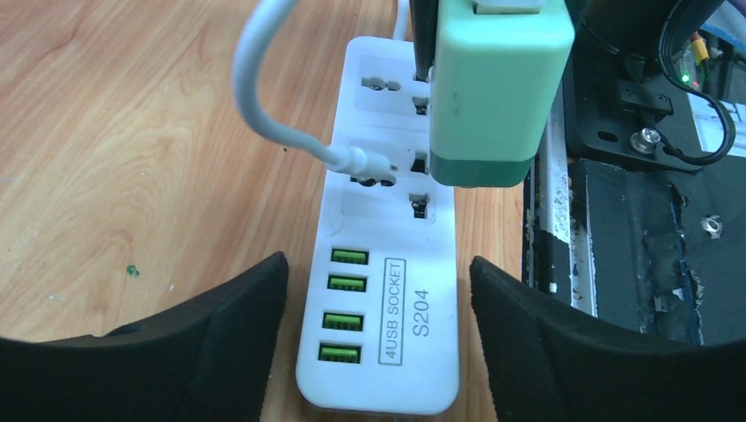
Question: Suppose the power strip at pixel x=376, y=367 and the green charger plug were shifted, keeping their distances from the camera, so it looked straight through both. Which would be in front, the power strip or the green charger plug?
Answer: The green charger plug.

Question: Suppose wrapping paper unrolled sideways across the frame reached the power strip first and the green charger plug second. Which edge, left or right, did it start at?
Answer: Left.

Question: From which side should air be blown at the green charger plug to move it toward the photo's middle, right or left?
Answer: Right.

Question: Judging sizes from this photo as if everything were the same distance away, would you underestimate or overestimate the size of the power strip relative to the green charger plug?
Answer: Underestimate.

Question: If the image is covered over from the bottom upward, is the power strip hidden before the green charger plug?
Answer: Yes.

